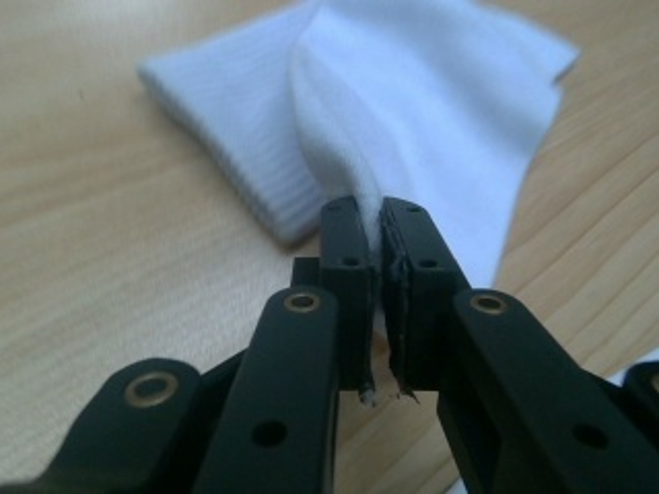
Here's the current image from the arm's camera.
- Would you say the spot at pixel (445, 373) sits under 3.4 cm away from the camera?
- No
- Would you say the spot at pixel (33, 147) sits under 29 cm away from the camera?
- Yes
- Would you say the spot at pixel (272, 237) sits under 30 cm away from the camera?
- Yes
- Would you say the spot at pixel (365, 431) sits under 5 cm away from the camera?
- No
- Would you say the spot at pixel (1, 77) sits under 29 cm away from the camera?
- Yes
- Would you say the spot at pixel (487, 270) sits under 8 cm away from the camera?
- No
